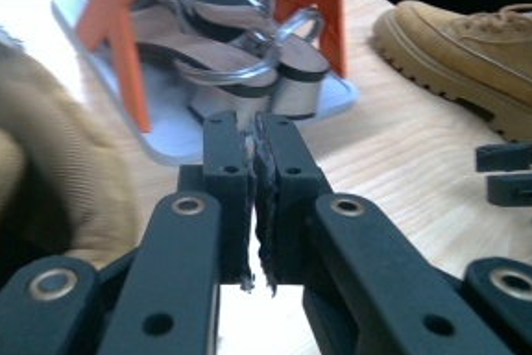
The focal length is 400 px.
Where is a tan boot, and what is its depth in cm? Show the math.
Pixel: (518, 61)
Opposite edges: (492, 14), (501, 134)
Size in the image = √((501 - 492)² + (134 - 14)²) = 120 px
Actual size ≈ 13.1 cm
Depth = focal length × actual size / size in the image = 400 × 13.1 / 120 = 43.7 cm
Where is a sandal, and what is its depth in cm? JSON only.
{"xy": [226, 6], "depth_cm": 45.5}
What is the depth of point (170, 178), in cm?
29.4
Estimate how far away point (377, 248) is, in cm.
6.5
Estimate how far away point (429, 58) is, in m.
0.46
